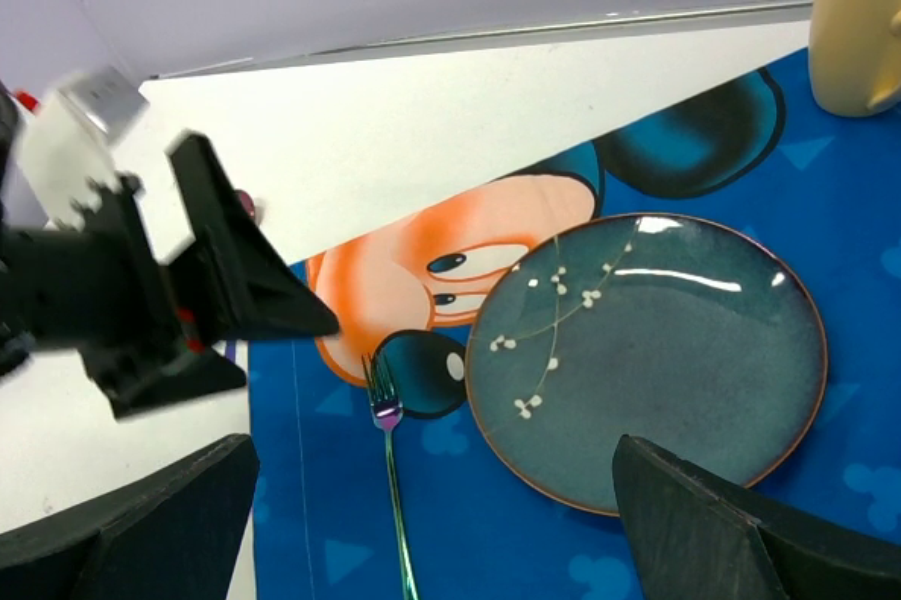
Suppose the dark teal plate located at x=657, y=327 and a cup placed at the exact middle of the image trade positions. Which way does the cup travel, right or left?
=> Right.
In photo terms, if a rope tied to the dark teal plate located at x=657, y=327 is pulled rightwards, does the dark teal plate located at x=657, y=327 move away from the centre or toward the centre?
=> Away from the centre.
